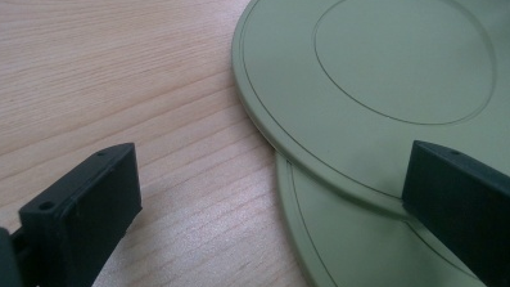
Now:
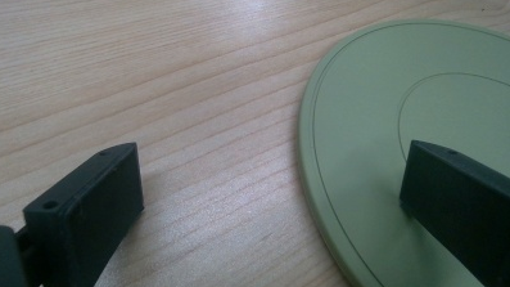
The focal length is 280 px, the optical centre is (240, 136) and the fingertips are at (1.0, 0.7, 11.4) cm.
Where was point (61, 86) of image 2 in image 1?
[40, 115]
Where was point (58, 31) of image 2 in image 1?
[40, 59]
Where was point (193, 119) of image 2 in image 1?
[172, 145]
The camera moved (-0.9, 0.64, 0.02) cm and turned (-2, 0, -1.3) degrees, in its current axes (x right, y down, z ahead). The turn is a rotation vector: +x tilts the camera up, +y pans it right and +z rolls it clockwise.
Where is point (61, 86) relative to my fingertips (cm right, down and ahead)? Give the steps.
Same point in image 1: (40, 115)
Lens distortion: small
Corrected for the turn = (40, 115) rotated by (2, 0, 1.3) degrees = (40, 101)
Shift in x = 40 - 61 = -21 px
Pixels from centre = 40 - 240 = -200 px
Depth = (focal length · move right - pixels from centre · move ahead) / shift = (280 · (-0.9) - (-200) · 0.02) / (-21) = (-252 - (-4)) / (-21) = -248 / (-21) = 11.8 cm
Right of the camera = (x - centre x) · depth / focal length = (61 - 240) · 11.8 / 280 = -7.5 cm
Down from the camera = (y - centre y) · depth / focal length = (86 - 136) · 11.8 / 280 = -2.1 cm
Offset = (right, down, depth) - fingertips = (-7.5, -2.1, 11.8) - (1.0, 0.7, 11.4) = (-8.5, -2.8, 0.4) cm
Between the fingers? no
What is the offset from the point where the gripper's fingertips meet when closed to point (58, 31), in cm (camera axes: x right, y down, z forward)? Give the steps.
Same point in image 1: (40, 59)
Lens distortion: small
Corrected for the turn = (40, 59) rotated by (2, 0, 1.3) degrees = (40, 44)
Shift in x = 40 - 58 = -18 px
Pixels from centre = 40 - 240 = -200 px
Depth = (focal length · move right - pixels from centre · move ahead) / shift = (280 · (-0.9) - (-200) · 0.02) / (-18) = (-252 - (-4)) / (-18) = -248 / (-18) = 13.8 cm
Right of the camera = (x - centre x) · depth / focal length = (58 - 240) · 13.8 / 280 = -9.0 cm
Down from the camera = (y - centre y) · depth / focal length = (31 - 136) · 13.8 / 280 = -5.2 cm
Offset = (right, down, depth) - fingertips = (-9.0, -5.2, 13.8) - (1.0, 0.7, 11.4) = (-10.0, -5.9, 2.4) cm
Between the fingers? no
